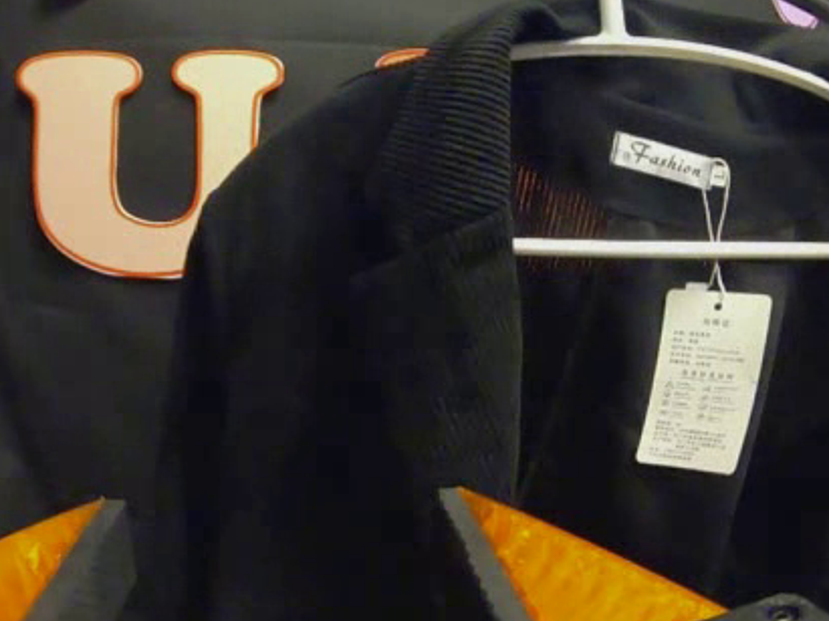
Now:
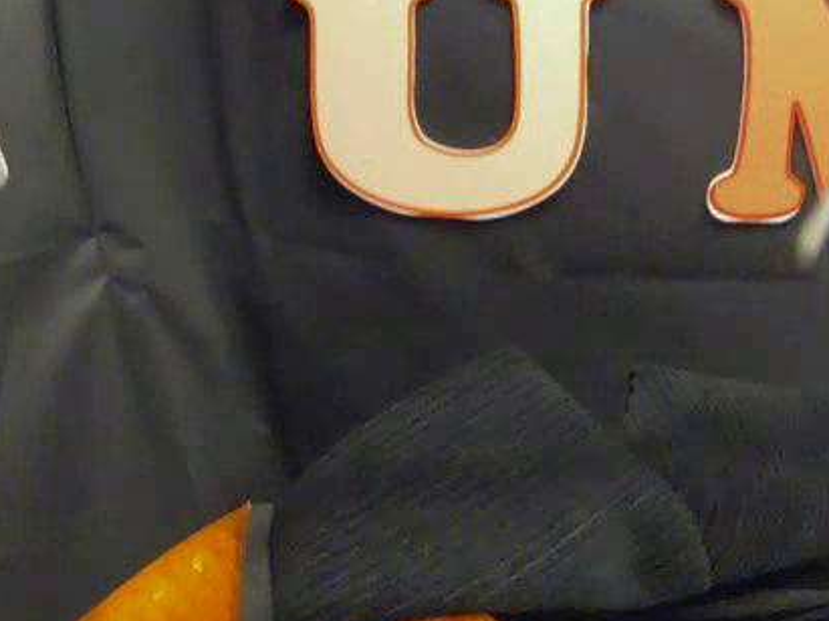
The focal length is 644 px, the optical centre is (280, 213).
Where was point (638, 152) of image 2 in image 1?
hidden
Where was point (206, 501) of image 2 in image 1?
out of view
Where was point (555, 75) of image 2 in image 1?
[229, 159]
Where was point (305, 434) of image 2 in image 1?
[50, 468]
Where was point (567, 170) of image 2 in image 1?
hidden
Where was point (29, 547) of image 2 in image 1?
out of view
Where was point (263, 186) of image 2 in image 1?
out of view
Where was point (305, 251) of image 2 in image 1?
[28, 303]
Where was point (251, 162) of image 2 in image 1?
out of view
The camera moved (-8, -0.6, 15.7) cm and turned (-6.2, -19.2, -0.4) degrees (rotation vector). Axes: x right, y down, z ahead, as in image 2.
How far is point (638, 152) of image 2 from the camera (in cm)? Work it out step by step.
Match in image 1: hidden, so can't triangulate
Estimated depth ≈ 60.9 cm
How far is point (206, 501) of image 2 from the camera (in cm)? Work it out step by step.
Match in image 1: out of view, so can't triangulate
Estimated depth ≈ 79.3 cm
